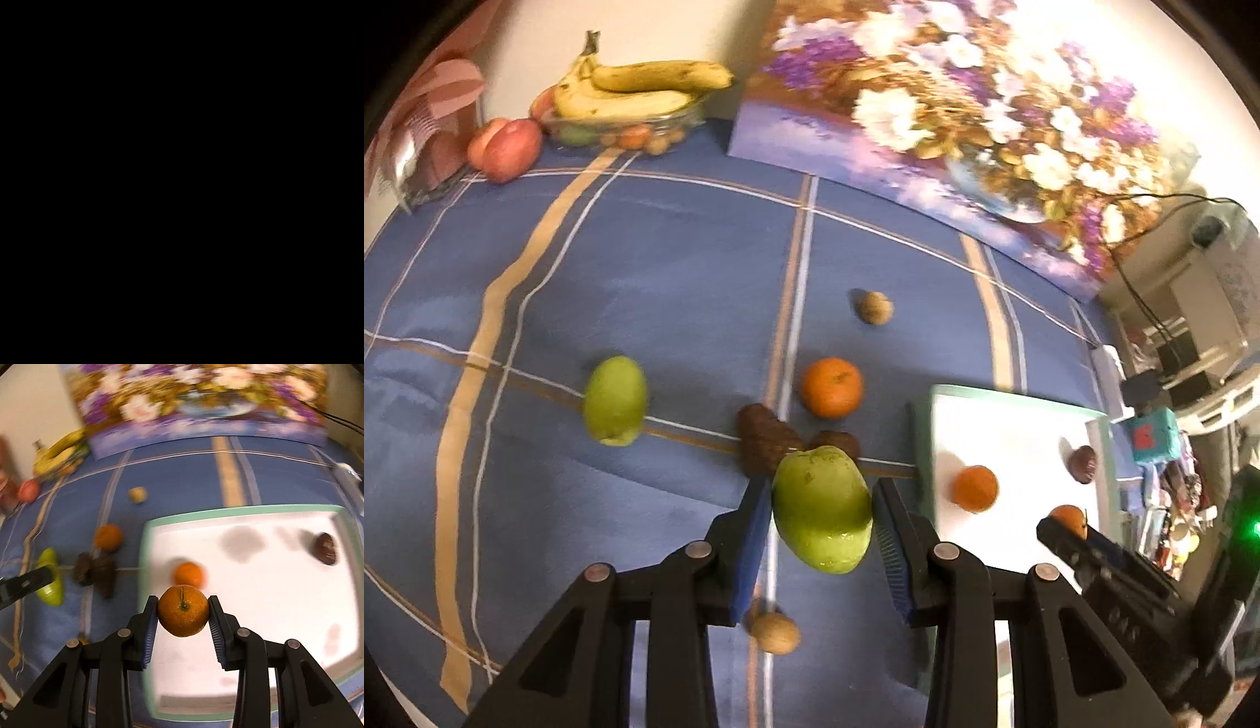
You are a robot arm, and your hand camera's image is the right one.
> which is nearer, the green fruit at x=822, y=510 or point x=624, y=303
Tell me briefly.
The green fruit at x=822, y=510.
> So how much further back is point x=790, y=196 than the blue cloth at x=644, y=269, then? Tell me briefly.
Just about 7.4 centimetres.
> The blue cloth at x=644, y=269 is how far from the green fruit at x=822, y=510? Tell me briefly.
Close to 21.3 centimetres.
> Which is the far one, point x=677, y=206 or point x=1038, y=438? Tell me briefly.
Probably point x=1038, y=438.
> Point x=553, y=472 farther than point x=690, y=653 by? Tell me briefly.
Approximately 11.2 centimetres.
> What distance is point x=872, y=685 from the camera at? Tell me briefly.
Point x=872, y=685 sits about 16.7 centimetres away.
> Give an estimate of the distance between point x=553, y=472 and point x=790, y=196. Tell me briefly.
It's about 30.2 centimetres.
